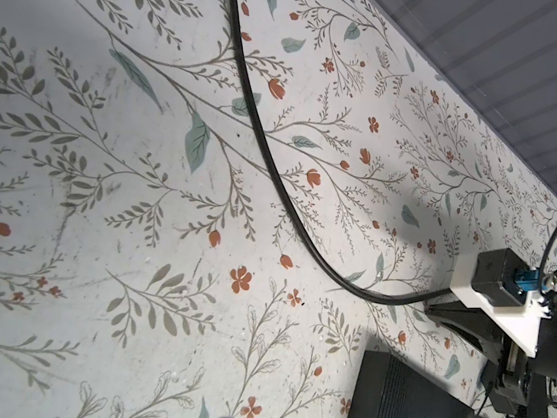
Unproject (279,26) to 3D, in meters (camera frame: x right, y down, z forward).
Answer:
(0.004, -0.147, 0.329)

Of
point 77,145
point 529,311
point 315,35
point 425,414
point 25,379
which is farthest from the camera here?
point 315,35

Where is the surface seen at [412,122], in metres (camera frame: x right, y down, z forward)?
(0.162, -0.096, 0.416)

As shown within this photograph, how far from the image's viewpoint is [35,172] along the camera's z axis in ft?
0.698

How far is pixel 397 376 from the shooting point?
0.912 feet

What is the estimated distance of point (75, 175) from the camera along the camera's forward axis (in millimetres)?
221

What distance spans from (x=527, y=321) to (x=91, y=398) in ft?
0.975

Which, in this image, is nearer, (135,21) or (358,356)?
(135,21)

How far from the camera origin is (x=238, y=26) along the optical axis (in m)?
0.299

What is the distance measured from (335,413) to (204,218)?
16.9cm

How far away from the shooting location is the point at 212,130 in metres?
0.272

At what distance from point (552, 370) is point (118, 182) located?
0.349 meters

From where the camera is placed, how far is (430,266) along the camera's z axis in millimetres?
377

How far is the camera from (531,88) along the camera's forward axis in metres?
0.501

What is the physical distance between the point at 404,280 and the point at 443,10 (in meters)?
0.332

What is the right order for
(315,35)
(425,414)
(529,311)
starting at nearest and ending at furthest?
(529,311), (425,414), (315,35)

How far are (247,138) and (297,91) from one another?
72 mm

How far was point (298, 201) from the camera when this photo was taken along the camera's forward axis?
0.980ft

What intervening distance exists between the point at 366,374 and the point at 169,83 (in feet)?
0.818

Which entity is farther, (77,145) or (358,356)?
(358,356)

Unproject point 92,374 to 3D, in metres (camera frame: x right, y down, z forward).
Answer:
(-0.092, 0.080, 0.203)

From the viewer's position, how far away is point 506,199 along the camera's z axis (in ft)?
1.705

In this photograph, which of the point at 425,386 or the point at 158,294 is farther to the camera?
the point at 425,386
